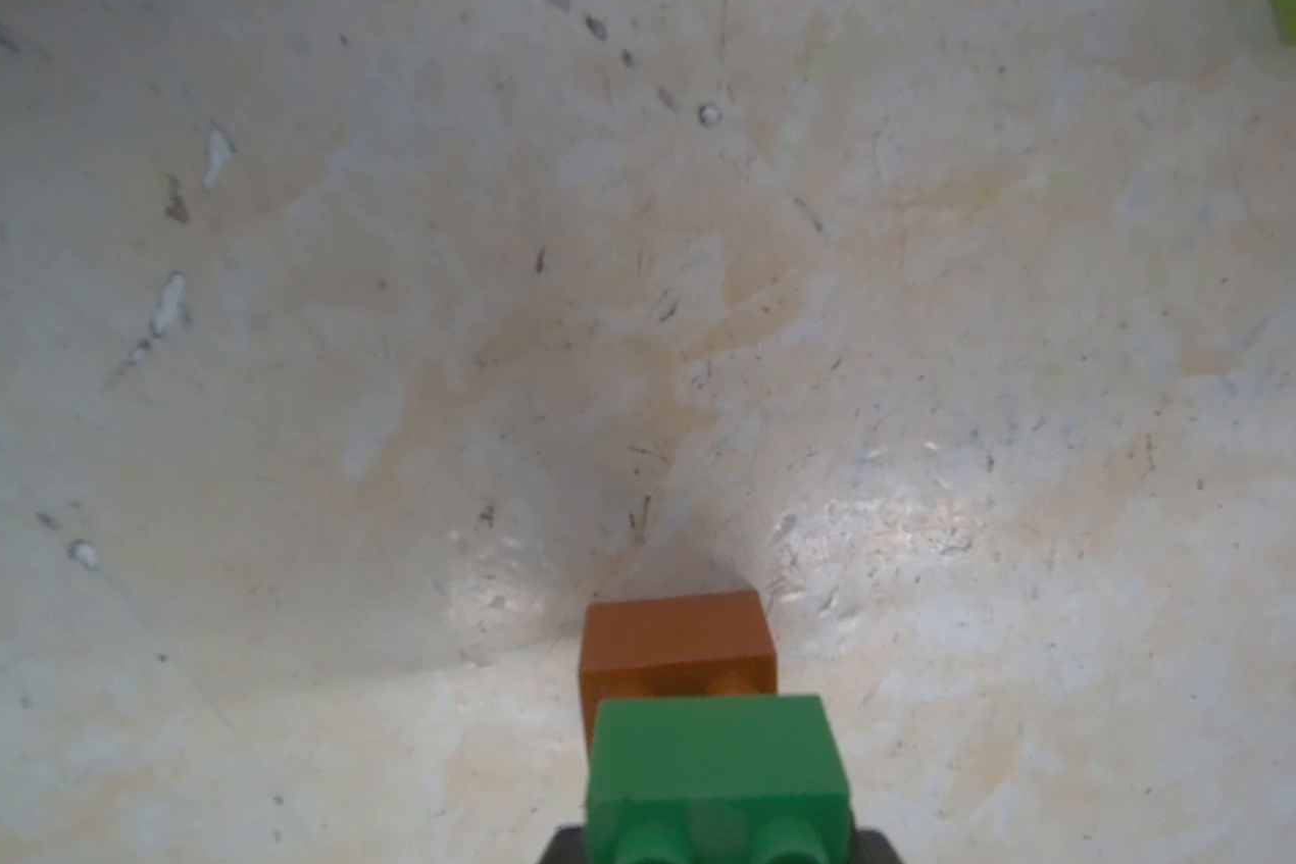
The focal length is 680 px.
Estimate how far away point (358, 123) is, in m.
0.094
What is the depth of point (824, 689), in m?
0.129
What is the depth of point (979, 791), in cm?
14.1
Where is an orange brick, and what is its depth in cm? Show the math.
Position in the image: (658, 647)
Edge pixels: (578, 678), (767, 625)
Apparent size = √((767 − 578)² + (678 − 625)²) = 196 px
Real size ≈ 3.1 cm
Depth = focal length × real size ÷ apparent size = 680 × 3.1 ÷ 196 = 10.8 cm
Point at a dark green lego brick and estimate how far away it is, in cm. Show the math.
Position in the image: (719, 800)
Edge pixels: (588, 863), (847, 857)
Apparent size = √((847 − 588)² + (863 − 857)²) = 259 px
Real size ≈ 3.0 cm
Depth = focal length × real size ÷ apparent size = 680 × 3.0 ÷ 259 = 7.9 cm
